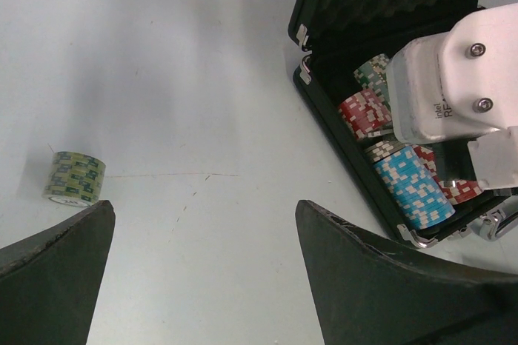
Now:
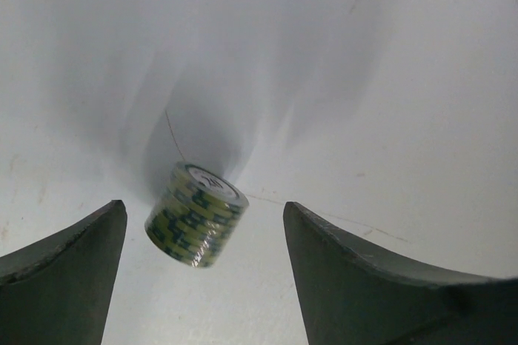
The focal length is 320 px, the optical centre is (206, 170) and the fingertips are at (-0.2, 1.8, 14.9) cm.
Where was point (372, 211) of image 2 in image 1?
[203, 163]
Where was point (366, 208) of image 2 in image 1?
[197, 163]
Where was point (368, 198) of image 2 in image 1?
[196, 157]
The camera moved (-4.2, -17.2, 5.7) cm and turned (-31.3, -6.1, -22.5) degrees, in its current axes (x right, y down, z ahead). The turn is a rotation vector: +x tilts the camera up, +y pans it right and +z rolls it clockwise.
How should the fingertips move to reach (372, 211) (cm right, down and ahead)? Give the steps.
In image 1: (203, 163)
Lens distortion: small
With the camera's turn undone = (203, 163) rotated by (31.3, 6.1, 22.5) degrees = (282, -23)
Parallax in y = -23 - 211 = -234 px
Pixels from centre = -23 - 170 = -193 px
Depth = (focal length * move down - pixels from centre * move ahead) / parallax = (320 * (-17.2) - (-193) * 5.7) / (-234) = (-5504 - (-1100.1)) / (-234) = -4403.9 / (-234) = 18.8 cm
Right of the camera = (x - centre x) * depth / focal length = (372 - 206) * 18.8 / 320 = 9.8 cm
Down from the camera = (y - centre y) * depth / focal length = (211 - 170) * 18.8 / 320 = 2.4 cm
Offset = (right, down, depth) - fingertips = (9.8, 2.4, 18.8) - (-0.2, 1.8, 14.9) = (10.0, 0.6, 3.9) cm
Would closing now pinch that exact spot? no
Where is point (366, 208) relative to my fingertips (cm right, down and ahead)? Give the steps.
In image 1: (197, 163)
Lens distortion: small
With the camera's turn undone = (197, 163) rotated by (31.3, 6.1, 22.5) degrees = (276, -26)
Parallax in y = -26 - 208 = -234 px
Pixels from centre = -26 - 170 = -196 px
Depth = (focal length * move down - pixels from centre * move ahead) / parallax = (320 * (-17.2) - (-196) * 5.7) / (-234) = (-5504 - (-1117.2)) / (-234) = -4386.8 / (-234) = 18.7 cm
Right of the camera = (x - centre x) * depth / focal length = (366 - 206) * 18.7 / 320 = 9.3 cm
Down from the camera = (y - centre y) * depth / focal length = (208 - 170) * 18.7 / 320 = 2.2 cm
Offset = (right, down, depth) - fingertips = (9.3, 2.2, 18.7) - (-0.2, 1.8, 14.9) = (9.5, 0.4, 3.8) cm
Would closing now pinch that exact spot? no
